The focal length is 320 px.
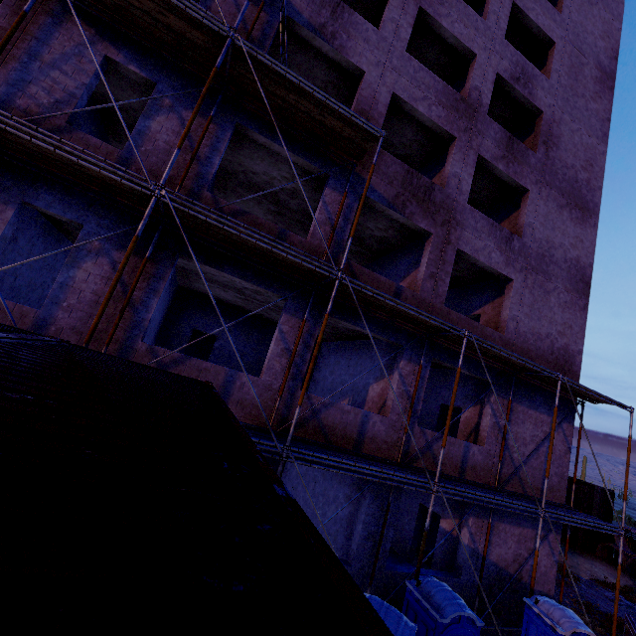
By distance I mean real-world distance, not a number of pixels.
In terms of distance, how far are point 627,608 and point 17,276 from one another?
3061 centimetres

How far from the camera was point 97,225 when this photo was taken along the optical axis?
7.08 meters

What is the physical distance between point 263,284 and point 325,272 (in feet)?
6.63

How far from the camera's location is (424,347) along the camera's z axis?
9875 mm

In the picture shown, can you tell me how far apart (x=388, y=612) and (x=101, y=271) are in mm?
8675

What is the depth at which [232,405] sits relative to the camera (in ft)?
25.6

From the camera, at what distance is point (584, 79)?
15.2 metres

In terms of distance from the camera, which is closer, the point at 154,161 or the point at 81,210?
the point at 81,210

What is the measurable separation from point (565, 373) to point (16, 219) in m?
17.8

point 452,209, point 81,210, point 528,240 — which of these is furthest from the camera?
point 528,240

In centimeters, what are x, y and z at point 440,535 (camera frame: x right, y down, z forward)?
(441, 781, 1144)

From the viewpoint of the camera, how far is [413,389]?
986 centimetres

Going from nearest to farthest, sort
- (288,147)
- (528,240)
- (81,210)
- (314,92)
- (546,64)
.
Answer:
(81,210) → (314,92) → (288,147) → (528,240) → (546,64)

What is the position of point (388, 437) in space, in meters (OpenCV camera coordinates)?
(2.06, 3.52, 9.35)

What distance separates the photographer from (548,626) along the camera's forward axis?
7.50 metres

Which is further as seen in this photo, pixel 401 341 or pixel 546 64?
pixel 546 64

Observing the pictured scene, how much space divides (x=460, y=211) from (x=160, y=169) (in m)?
9.60

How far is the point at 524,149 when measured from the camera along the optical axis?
13.0 metres

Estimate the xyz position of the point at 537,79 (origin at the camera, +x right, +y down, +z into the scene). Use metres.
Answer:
(9.50, -10.31, 13.78)

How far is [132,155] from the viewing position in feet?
24.5

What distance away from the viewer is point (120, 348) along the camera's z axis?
7.02m

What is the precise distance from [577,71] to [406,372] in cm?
1727

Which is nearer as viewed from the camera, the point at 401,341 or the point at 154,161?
the point at 154,161
